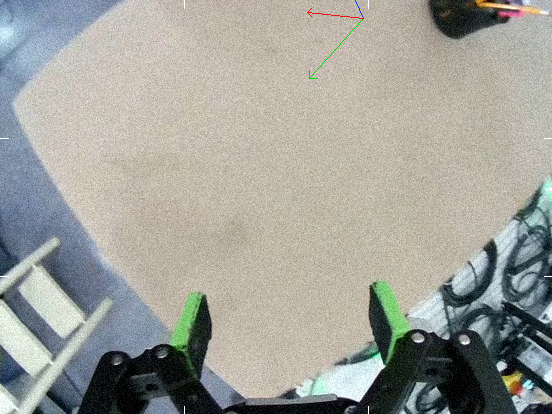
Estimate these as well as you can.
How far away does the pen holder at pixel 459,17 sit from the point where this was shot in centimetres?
30.5 cm
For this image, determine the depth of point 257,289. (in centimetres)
40.4 cm
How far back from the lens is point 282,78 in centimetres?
34.7 cm
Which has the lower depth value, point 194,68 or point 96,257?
point 194,68
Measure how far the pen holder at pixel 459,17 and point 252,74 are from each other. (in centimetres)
28.9 cm
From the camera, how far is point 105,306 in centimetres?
117.1 cm
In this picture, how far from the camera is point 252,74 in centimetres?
34.1 cm
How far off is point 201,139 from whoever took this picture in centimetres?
35.1 cm
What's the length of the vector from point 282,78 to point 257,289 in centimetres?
26.9 cm
